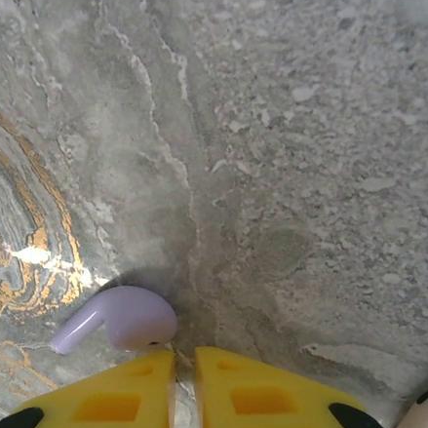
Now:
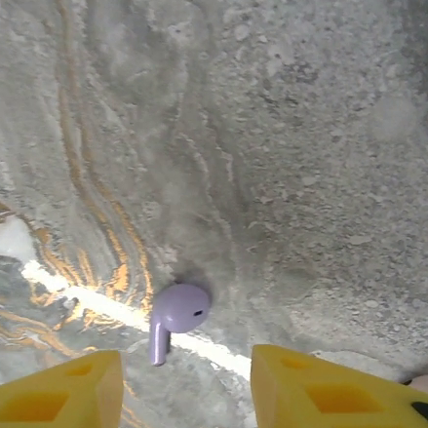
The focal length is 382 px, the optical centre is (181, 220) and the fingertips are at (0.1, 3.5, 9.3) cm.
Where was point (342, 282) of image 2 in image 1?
[350, 248]
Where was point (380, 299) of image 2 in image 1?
[404, 272]
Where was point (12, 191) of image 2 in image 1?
out of view
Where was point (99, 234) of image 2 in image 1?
[4, 185]
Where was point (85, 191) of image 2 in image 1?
out of view
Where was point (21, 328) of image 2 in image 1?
out of view
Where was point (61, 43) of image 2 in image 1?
out of view
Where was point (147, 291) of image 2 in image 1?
[75, 266]
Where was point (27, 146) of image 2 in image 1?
out of view
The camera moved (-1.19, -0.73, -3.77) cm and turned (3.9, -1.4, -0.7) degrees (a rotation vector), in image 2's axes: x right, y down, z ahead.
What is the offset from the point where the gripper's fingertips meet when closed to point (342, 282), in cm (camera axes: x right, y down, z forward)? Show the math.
Same point in image 1: (350, 248)
Lens distortion: small
With the camera's turn undone = (350, 248) rotated by (-3.9, 1.4, 0.7) degrees = (362, 277)
Disparity in x = 362 - 342 = 20 px
Pixels from centre = 362 - 181 = 181 px
Depth = (focal length · move right - pixels from centre · move ahead) / disparity = (382 · (-1.19) - 181 · (-3.77)) / 20 = (-454.58 - (-682.37)) / 20 = 227.79 / 20 = 11.4 cm
Right of the camera = (x - centre x) · depth / focal length = (342 - 181) · 11.4 / 382 = 4.8 cm
Down from the camera = (y - centre y) · depth / focal length = (282 - 220) · 11.4 / 382 = 1.9 cm
From the fingertips = (right, down, depth) - fingertips = (4.8, 1.9, 11.4) - (0.1, 3.5, 9.3) = (4.7, -1.6, 2.1) cm
Between the fingers? no
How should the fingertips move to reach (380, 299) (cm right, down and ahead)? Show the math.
Same point in image 1: (404, 272)
Lens distortion: small
With the camera's turn undone = (404, 272) rotated by (-3.9, 1.4, 0.7) degrees = (419, 303)
Disparity in x = 419 - 380 = 39 px
Pixels from centre = 419 - 181 = 238 px
Depth = (focal length · move right - pixels from centre · move ahead) / disparity = (382 · (-1.19) - 238 · (-3.77)) / 39 = (-454.58 - (-897.26)) / 39 = 442.68 / 39 = 11.4 cm
Right of the camera = (x - centre x) · depth / focal length = (380 - 181) · 11.4 / 382 = 5.9 cm
Down from the camera = (y - centre y) · depth / focal length = (299 - 220) · 11.4 / 382 = 2.4 cm
From the fingertips = (right, down, depth) - fingertips = (5.9, 2.4, 11.4) - (0.1, 3.5, 9.3) = (5.8, -1.1, 2.1) cm
Between the fingers? no
